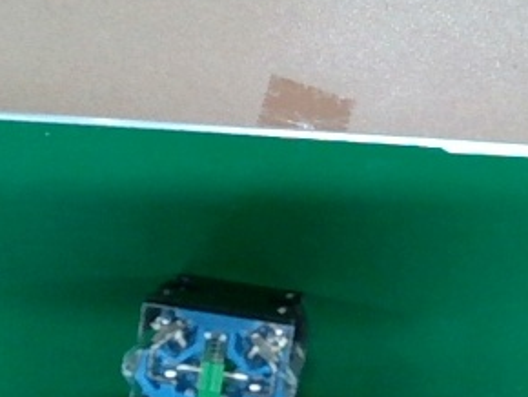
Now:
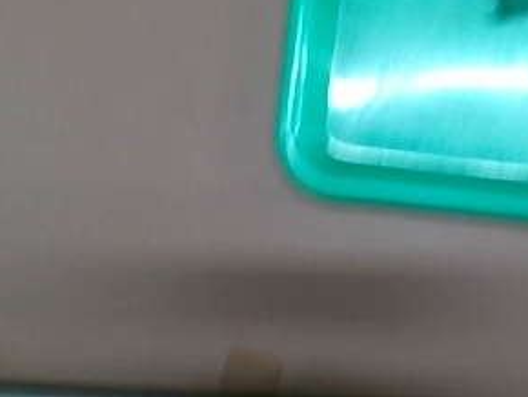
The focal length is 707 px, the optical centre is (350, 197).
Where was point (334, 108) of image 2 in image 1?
out of view
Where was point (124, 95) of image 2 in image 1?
out of view
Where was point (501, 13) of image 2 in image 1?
out of view
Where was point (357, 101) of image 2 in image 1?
out of view
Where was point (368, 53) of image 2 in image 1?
out of view
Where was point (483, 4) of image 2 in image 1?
out of view
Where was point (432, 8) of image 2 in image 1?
out of view
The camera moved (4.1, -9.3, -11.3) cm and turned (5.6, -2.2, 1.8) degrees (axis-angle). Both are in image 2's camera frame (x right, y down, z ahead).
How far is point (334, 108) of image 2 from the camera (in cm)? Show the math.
In image 1: out of view, so can't triangulate
Depth by eye ≈ 34.8 cm
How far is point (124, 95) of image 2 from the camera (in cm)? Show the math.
In image 1: out of view, so can't triangulate
Depth by eye ≈ 35.6 cm
